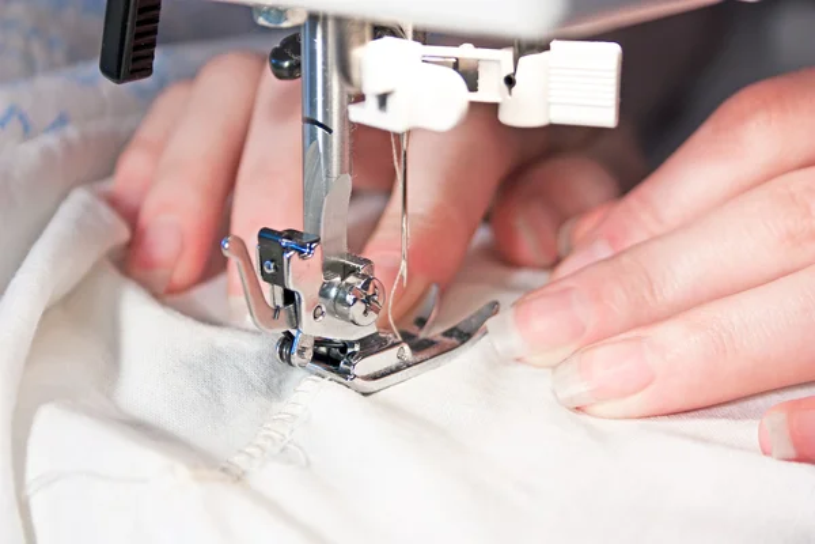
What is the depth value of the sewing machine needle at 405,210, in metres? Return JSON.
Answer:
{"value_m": 0.240}
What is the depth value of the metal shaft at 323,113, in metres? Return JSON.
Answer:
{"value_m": 0.226}
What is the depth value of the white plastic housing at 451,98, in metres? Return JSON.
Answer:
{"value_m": 0.203}
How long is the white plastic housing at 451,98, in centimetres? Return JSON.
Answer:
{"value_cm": 3.4}
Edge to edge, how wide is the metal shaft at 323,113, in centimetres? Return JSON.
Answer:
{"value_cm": 0.6}
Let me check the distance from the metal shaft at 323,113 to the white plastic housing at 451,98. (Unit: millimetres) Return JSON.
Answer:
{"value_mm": 30}
